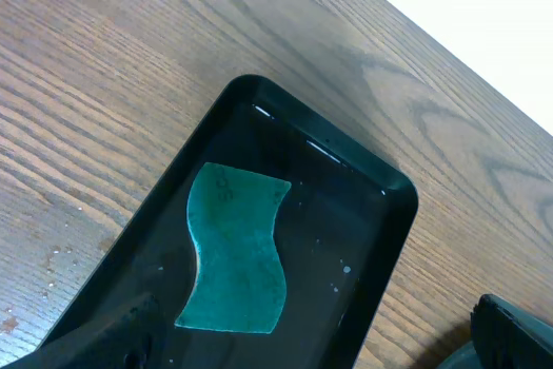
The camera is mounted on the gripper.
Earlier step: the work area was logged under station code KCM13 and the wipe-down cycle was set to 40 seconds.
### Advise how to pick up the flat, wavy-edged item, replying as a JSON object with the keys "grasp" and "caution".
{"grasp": "pinch across the two curved sides near the middle", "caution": "it may be wet and slippery, so close gently and lift slowly"}

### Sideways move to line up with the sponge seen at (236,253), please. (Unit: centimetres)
5.9 cm left

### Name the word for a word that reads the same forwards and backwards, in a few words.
A palindrome

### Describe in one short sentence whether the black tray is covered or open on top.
The black tray is open on top, with no lid over it.

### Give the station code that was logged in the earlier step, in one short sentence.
The station code logged was KCM13.

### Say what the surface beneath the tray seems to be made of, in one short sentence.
It seems to be made of wood or a wood-look material with visible grain.

